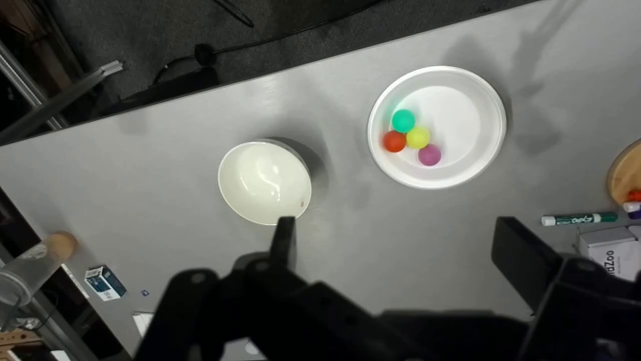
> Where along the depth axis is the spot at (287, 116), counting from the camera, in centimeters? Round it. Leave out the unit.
68
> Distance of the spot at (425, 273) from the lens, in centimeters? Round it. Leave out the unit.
81
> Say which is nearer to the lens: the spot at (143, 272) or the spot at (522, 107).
spot at (522, 107)
